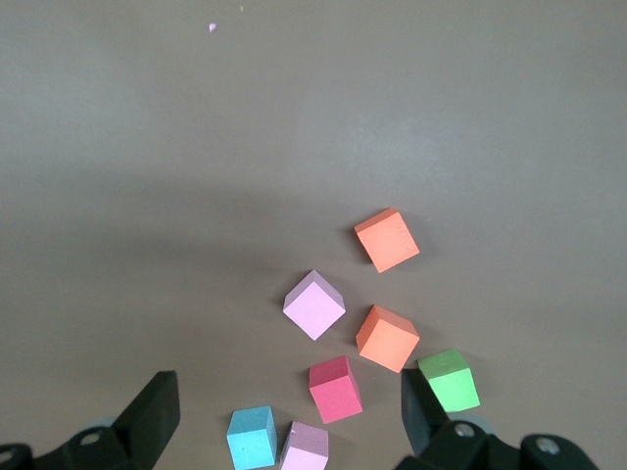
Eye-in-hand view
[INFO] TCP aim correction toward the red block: right by 4 centimetres, down by 19 centimetres
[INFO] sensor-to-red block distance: 53 centimetres
